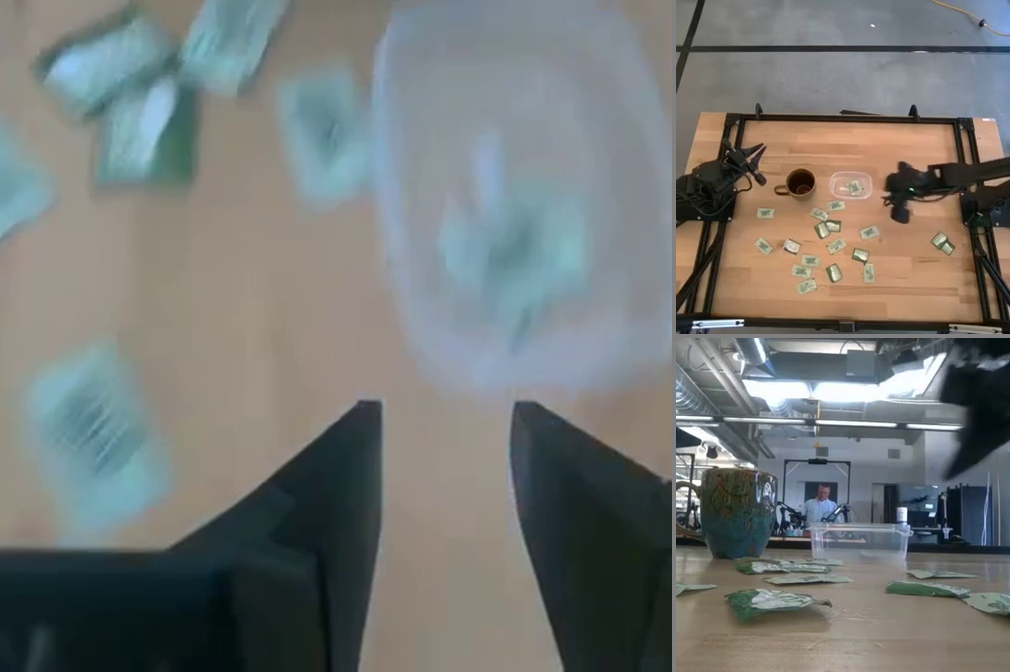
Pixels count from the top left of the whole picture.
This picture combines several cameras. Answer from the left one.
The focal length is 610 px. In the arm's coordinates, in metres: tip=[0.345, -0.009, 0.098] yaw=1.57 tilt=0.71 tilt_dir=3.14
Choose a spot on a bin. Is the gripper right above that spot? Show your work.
Bin: pixel (531, 196)
Going straight down, the gripper lands at: (416, 493)
Offset right in the image ≈ 0.046 m
Offset up in the image ≈ 0.114 m
Image right, in the arm's axes = (cos(yaw), sin(yaw)) = (cos(1.57), sin(1.57)) = (0.001, 1.000)
Image up, in the arm's axes = (-sin(yaw), cos(yaw)) = (-1.000, 0.001)
Move = offset right × image right + offset up × image up = 0.046 × (0.001, 1.000) + 0.114 × (-1.000, 0.001) = (-0.114, 0.046) m
Target = tip + move = (0.345, -0.009) + (-0.114, 0.046) = (0.231, 0.037) m
Distance to move = √((-0.114)² + 0.046²) = 0.123 m
Lined up (within 0.02 m)? 0.123 ≥ 0.02, so no
